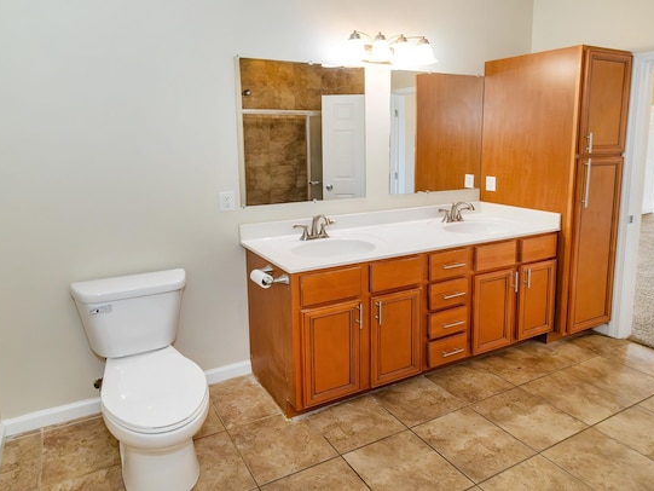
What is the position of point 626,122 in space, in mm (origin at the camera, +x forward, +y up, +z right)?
(3210, 804, 1966)

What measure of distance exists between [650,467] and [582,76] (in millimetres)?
2135

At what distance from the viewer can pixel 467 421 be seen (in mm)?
2502

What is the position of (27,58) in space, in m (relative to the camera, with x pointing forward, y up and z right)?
(2.24, 0.83, -1.33)

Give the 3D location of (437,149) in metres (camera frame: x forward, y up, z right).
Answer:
(3.45, 0.67, 0.77)

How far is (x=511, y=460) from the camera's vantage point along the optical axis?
7.21ft

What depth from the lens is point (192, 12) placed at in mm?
2542

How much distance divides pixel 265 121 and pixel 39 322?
60.4 inches

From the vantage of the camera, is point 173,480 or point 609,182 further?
point 609,182

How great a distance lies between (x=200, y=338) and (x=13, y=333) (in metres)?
0.90

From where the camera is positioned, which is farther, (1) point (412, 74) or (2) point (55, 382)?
(1) point (412, 74)

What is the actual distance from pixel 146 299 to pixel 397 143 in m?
1.84

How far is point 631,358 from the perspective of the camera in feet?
10.4

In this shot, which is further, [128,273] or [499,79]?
[499,79]

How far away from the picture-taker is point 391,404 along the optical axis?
8.80 ft

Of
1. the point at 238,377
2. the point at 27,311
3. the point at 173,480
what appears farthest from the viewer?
the point at 238,377

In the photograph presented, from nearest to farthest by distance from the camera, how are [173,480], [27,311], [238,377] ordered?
[173,480] < [27,311] < [238,377]

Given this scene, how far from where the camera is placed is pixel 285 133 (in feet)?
9.39

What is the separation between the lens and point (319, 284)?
2.40 meters

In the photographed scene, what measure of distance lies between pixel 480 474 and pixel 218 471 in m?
1.13

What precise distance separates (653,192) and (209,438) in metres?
9.73

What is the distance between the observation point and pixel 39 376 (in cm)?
249

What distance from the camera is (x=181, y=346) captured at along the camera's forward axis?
282 centimetres
